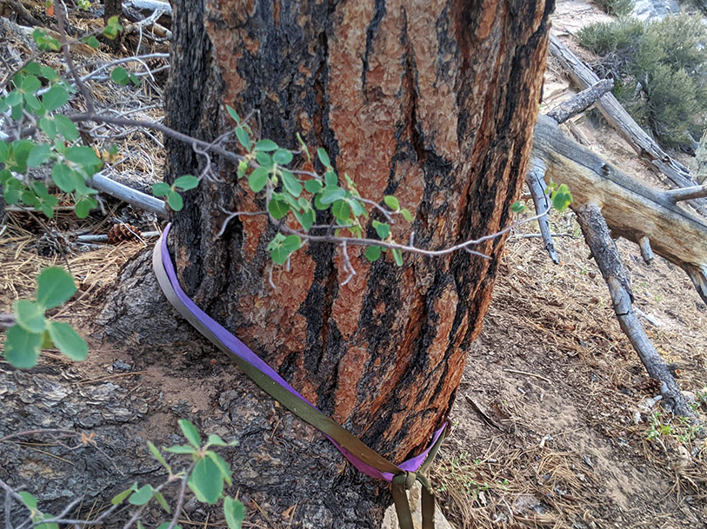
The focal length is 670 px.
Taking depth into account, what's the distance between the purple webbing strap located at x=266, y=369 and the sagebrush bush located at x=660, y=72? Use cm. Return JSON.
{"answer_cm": 383}

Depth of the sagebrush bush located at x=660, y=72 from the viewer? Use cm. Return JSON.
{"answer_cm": 382}

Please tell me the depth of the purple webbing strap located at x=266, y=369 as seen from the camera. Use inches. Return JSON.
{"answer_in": 33}

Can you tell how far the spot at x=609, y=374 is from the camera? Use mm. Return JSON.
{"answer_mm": 1703}

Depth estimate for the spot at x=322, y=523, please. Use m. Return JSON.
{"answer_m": 0.89}

